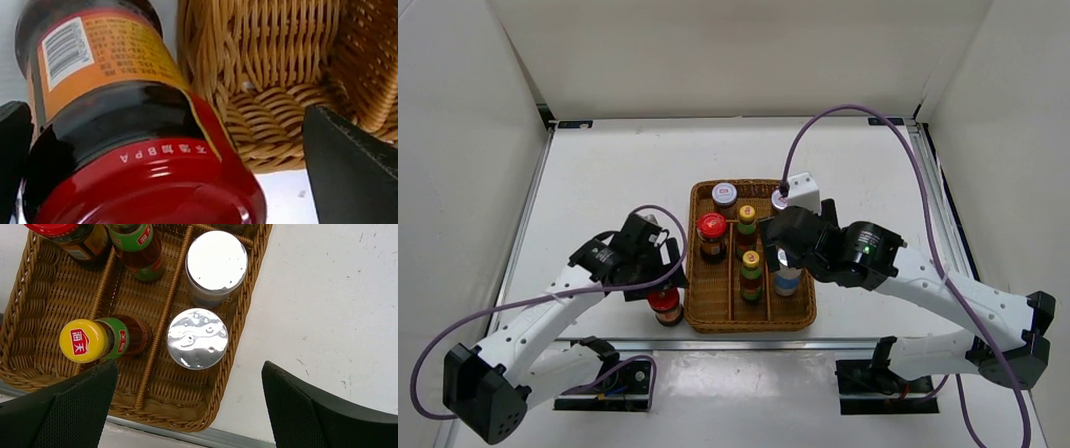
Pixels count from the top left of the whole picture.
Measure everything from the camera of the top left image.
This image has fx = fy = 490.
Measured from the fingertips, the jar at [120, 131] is 0.029m away.
